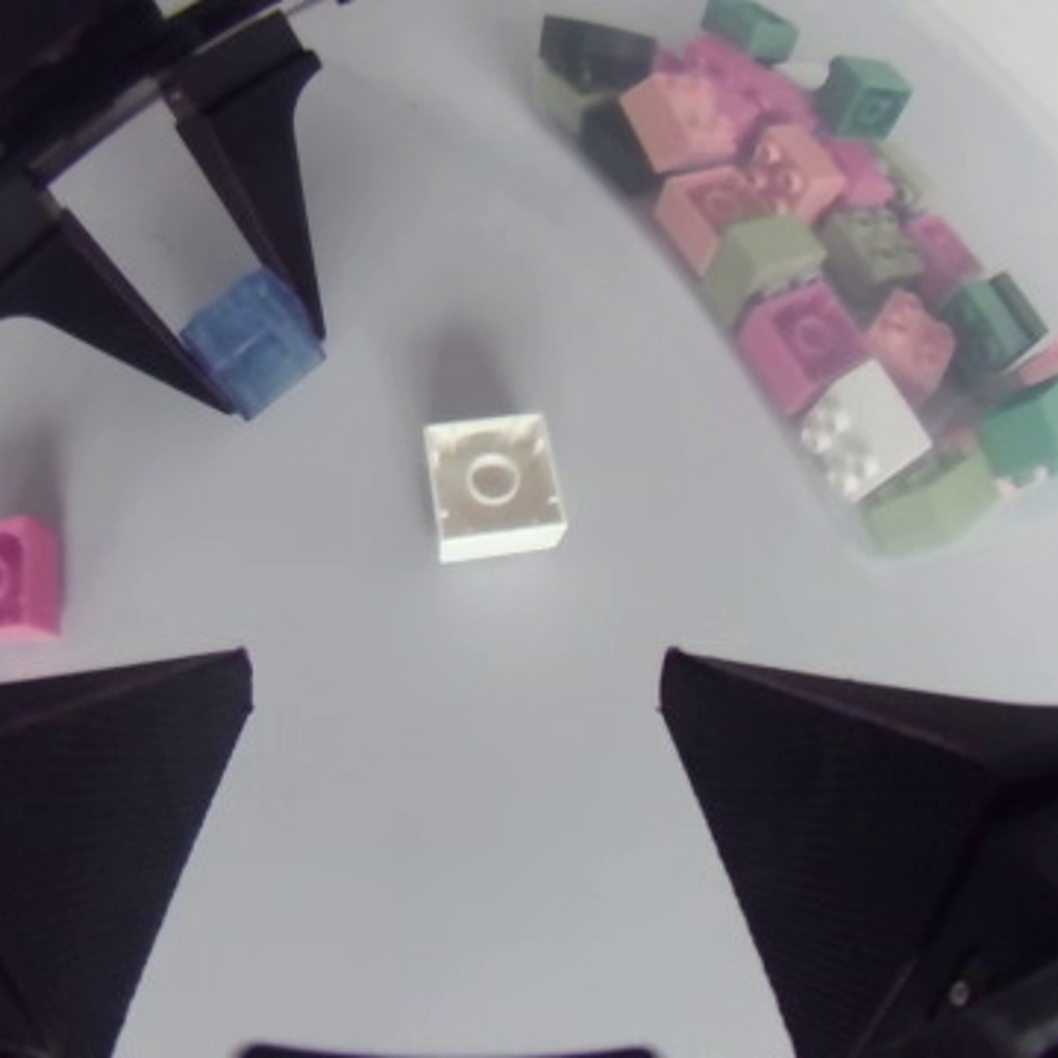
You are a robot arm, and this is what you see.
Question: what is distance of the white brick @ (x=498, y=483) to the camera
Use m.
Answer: The range from the camera to the white brick @ (x=498, y=483) is 0.167 metres.

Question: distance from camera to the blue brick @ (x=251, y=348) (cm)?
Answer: The blue brick @ (x=251, y=348) lies at roughly 17.1 centimetres from the camera.

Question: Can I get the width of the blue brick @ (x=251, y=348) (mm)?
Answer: Edge to edge, the blue brick @ (x=251, y=348) spans 31 millimetres.

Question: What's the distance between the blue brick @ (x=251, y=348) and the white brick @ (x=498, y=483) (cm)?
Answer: Straight-line distance, the blue brick @ (x=251, y=348) to the white brick @ (x=498, y=483): 7.6 centimetres.

